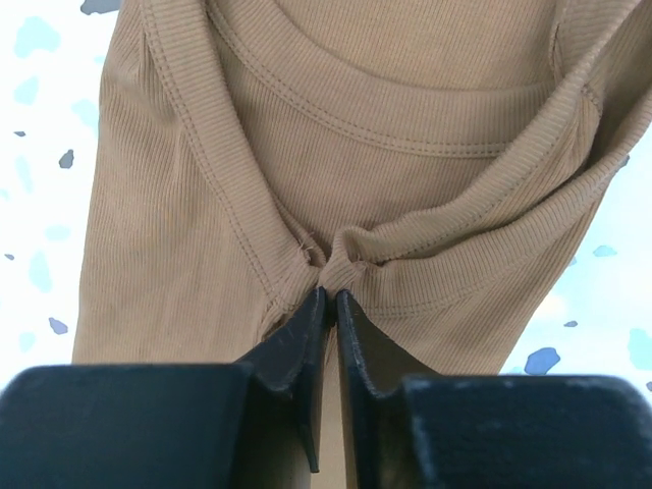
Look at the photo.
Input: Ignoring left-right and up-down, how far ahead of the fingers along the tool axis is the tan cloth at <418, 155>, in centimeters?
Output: 4.2
